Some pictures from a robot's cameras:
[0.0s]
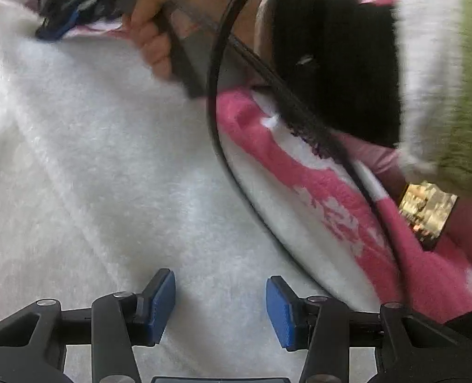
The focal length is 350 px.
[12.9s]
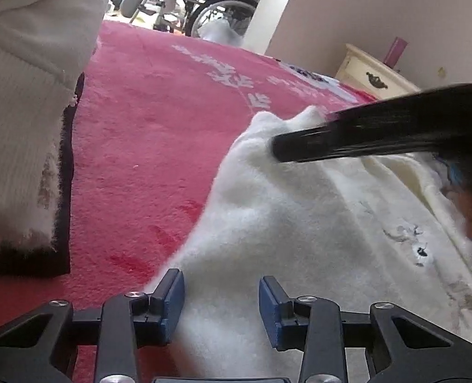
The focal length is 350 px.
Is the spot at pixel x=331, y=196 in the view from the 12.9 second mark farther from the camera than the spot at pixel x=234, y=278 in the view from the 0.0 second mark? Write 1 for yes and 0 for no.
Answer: 1
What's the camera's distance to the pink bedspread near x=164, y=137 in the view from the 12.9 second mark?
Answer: 30.0 cm.
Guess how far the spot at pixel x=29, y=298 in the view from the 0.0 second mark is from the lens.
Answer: 11.6 cm.
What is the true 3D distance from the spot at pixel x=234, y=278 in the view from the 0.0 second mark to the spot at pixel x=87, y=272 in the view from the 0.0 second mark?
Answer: 7.0 cm.
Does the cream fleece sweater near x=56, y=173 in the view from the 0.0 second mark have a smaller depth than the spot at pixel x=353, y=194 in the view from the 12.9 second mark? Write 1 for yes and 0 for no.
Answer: 1
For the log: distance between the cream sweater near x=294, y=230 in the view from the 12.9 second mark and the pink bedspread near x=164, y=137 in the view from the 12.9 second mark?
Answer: 15.4 cm.
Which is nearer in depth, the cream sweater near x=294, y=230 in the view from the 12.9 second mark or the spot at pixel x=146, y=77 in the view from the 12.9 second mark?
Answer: The cream sweater near x=294, y=230 in the view from the 12.9 second mark.
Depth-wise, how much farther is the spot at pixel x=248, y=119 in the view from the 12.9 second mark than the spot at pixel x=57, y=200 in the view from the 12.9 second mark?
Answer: 24.2 cm.
